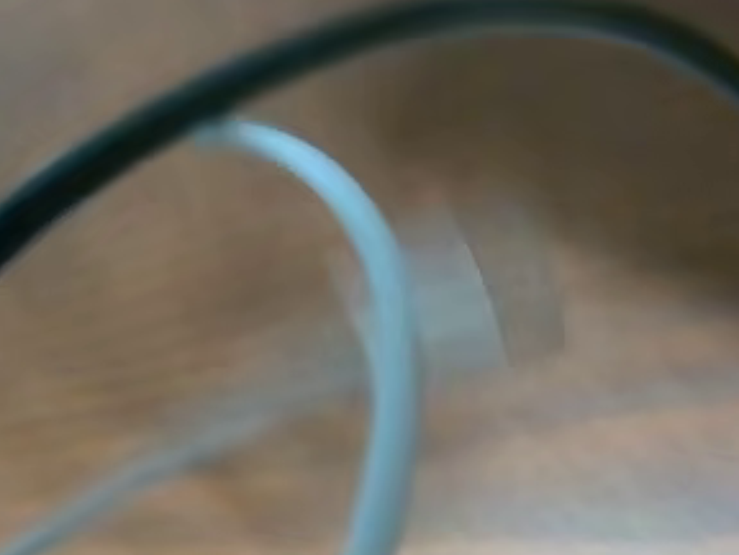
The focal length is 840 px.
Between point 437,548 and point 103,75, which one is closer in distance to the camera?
point 437,548

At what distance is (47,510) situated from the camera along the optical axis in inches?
8.97

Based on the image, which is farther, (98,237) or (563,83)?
(98,237)

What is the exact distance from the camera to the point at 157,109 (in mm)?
220

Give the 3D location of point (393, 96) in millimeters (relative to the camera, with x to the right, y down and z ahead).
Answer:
(5, -41, 194)

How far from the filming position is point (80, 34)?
232 mm

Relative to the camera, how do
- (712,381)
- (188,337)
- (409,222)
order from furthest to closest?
(188,337), (409,222), (712,381)

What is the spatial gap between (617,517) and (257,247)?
102 millimetres

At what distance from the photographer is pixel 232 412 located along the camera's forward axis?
0.674 ft

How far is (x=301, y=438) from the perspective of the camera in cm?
19.7

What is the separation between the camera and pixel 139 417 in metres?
0.22

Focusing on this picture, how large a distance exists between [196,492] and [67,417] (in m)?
0.05

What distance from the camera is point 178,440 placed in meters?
0.21

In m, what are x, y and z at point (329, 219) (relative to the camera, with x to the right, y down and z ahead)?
(-0.010, -0.013, 0.198)

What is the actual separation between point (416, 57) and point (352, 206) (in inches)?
1.42

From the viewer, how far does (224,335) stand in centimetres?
20.7

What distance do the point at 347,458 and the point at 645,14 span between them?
113mm

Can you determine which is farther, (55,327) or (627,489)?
(55,327)

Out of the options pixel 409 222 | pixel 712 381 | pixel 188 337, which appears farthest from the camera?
pixel 188 337

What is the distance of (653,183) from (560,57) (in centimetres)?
3.3

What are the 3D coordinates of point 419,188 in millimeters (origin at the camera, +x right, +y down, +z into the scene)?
(11, -20, 190)

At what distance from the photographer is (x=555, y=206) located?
0.18 metres
